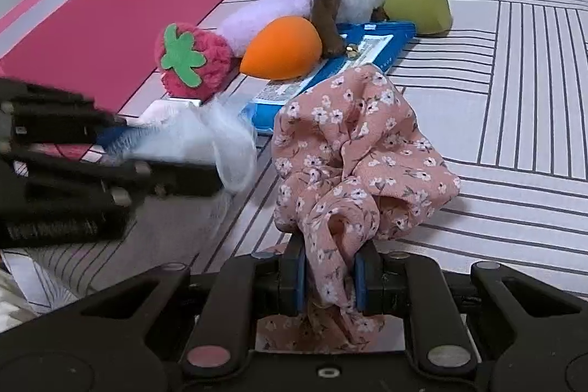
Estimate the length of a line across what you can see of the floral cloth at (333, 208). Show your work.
True size ≈ 5.4 cm
Edge pixels: (275, 204), (430, 216)
Size in pixels = √((430 - 275)² + (216 - 204)²) = 155 px
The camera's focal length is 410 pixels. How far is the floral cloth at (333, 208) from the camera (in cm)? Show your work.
Depth = focal length × true size / size in pixels = 410 × 5.4 / 155 = 14.3 cm
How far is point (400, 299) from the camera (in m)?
0.09
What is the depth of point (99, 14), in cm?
29.2
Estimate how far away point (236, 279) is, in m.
0.09
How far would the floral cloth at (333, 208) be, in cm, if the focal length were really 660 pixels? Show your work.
Depth = focal length × true size / size in pixels = 660 × 5.4 / 155 = 23.0 cm
